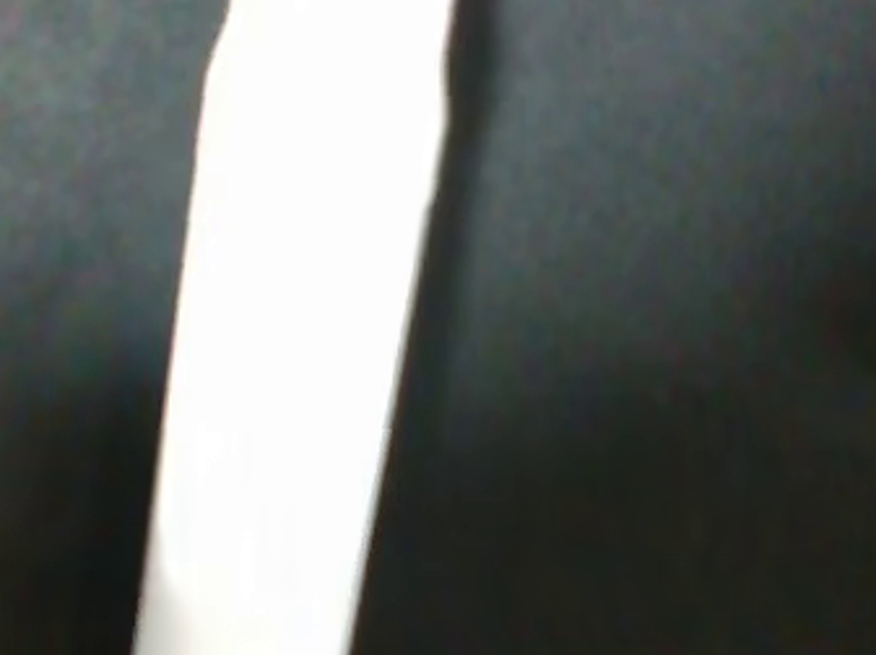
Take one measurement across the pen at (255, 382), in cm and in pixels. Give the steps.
True span ~ 1.6 cm
Endpoints: (169, 371), (396, 402)
Span in the image = sqrt((396 - 169)**2 + (402 - 371)**2) = 229 px
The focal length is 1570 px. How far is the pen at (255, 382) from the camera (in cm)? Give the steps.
Depth = focal length * true span / span in the image = 1570 * 1.6 / 229 = 11.0 cm
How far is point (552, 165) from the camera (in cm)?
11.6
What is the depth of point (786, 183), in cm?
11.8
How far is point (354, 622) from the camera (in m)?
0.13
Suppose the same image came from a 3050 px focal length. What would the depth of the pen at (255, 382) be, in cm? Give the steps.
Depth = focal length * true span / span in the image = 3050 * 1.6 / 229 = 21.3 cm
